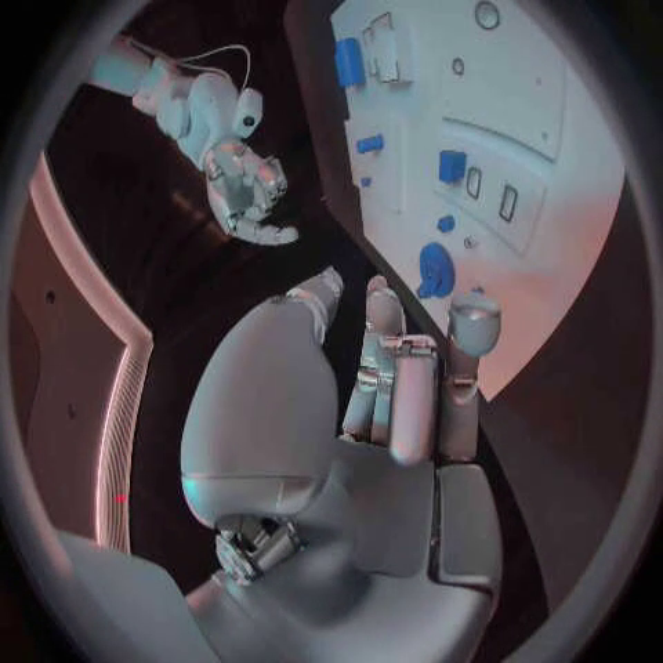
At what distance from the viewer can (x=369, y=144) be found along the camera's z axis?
0.202m

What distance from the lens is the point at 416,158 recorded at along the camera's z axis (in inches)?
6.73

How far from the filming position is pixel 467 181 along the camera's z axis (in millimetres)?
124

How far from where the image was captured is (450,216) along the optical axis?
162 mm

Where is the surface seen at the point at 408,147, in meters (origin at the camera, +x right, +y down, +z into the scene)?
(0.089, -0.178, 0.175)

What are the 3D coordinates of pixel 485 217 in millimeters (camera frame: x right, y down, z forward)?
(134, -80, 122)

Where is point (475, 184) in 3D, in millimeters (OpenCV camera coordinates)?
(124, -102, 117)

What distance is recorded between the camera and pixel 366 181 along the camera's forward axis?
0.279 m

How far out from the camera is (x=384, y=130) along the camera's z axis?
0.644ft

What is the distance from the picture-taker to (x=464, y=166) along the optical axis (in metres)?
0.118

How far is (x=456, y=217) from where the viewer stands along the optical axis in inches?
6.10

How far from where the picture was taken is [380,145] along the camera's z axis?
0.680 feet
